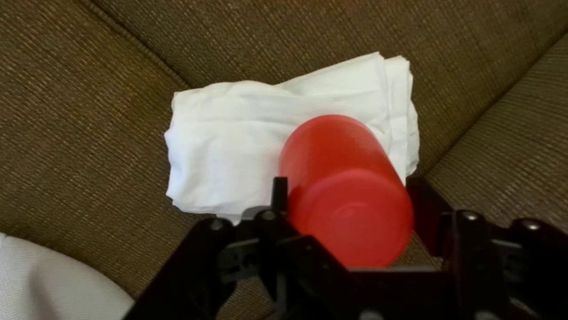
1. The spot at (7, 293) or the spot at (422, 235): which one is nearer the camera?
spot at (422, 235)
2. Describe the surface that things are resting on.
brown woven upholstery
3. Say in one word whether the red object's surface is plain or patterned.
plain
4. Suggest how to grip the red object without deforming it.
squeeze its sides gently
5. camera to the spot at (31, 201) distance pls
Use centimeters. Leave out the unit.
28.4
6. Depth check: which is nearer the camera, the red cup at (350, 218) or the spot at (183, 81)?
red cup at (350, 218)
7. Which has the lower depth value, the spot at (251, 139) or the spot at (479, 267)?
spot at (479, 267)
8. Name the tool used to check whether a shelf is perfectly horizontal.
a spirit level
